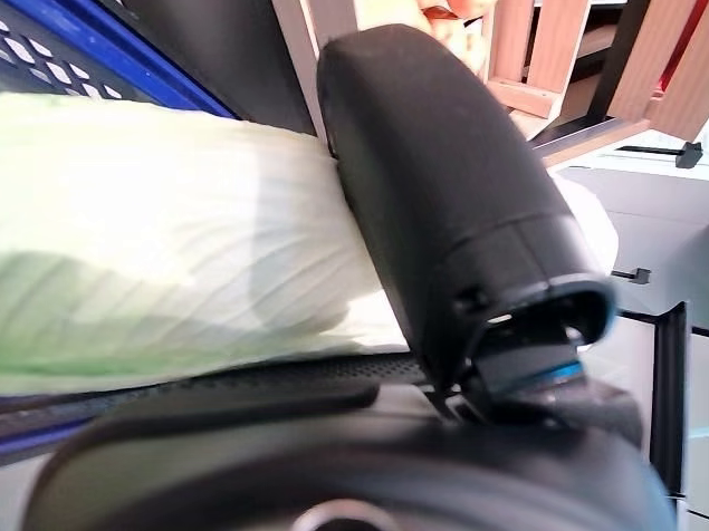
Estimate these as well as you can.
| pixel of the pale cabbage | column 164, row 278 |
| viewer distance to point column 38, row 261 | 3 inches |
